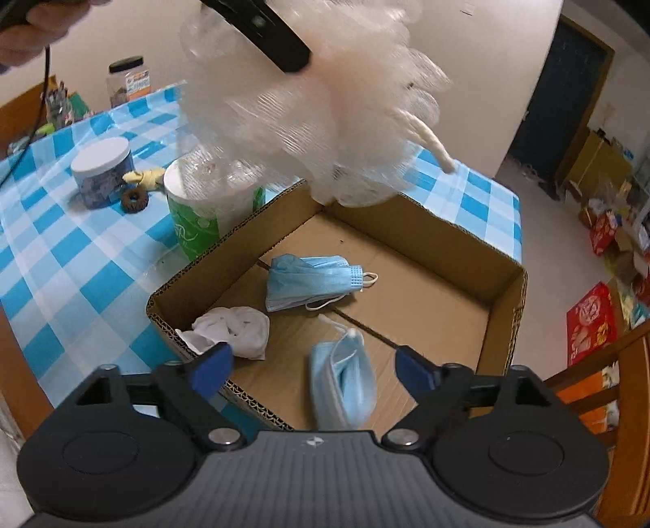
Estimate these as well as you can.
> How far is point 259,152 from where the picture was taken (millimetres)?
128mm
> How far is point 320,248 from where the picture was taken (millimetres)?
336mm
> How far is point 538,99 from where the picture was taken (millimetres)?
2292mm
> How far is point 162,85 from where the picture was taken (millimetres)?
1213mm
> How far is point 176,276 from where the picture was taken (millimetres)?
216mm
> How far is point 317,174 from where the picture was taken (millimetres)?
137mm
